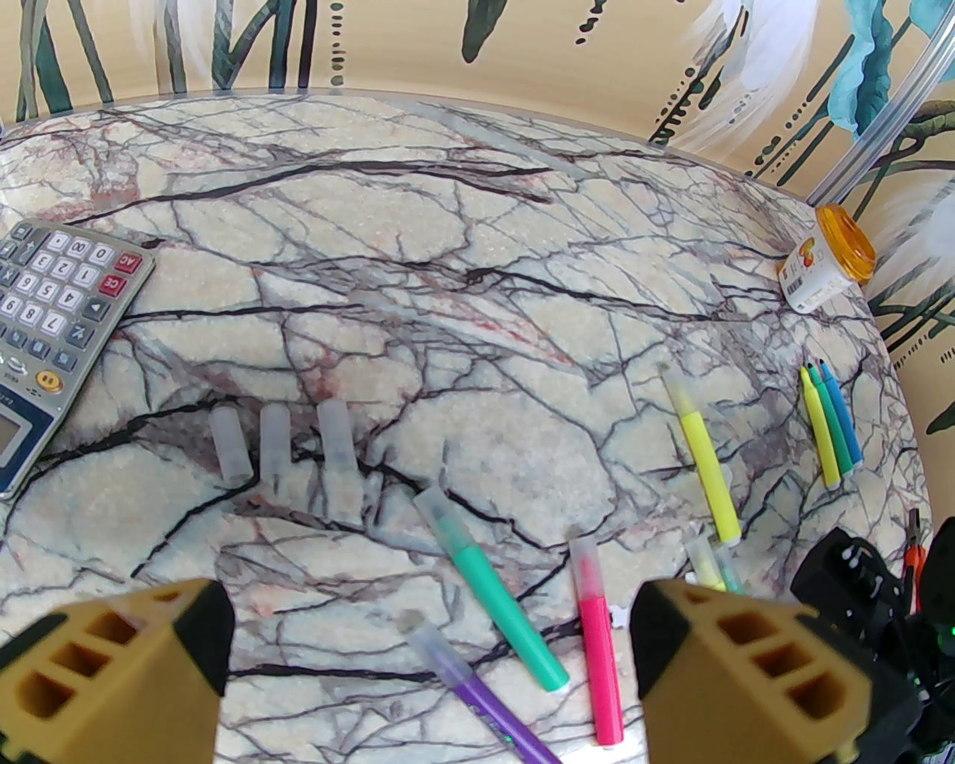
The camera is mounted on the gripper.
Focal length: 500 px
How far laterally do the gripper fingers have to travel to be aligned with the calculator?
(1) right: 20 centimeters (2) left: 20 centimeters

2

How far do I shift left or right to line up with the green pen near column 436, row 507? Roughly is fine.

right: 1 centimeter

Do you need to move left to be aligned with the yellow pen near column 824, row 442?
(1) No (2) Yes

1

